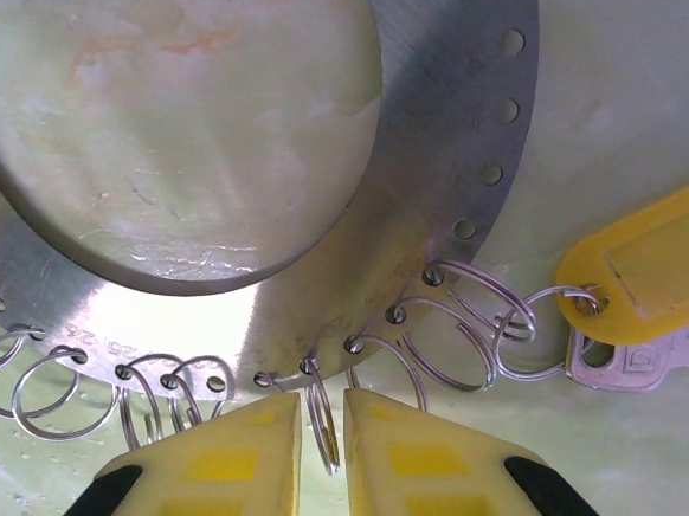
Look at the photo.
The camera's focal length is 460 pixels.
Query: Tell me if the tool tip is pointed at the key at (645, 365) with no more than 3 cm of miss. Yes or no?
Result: No
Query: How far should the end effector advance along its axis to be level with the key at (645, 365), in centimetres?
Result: 0.7 cm more.
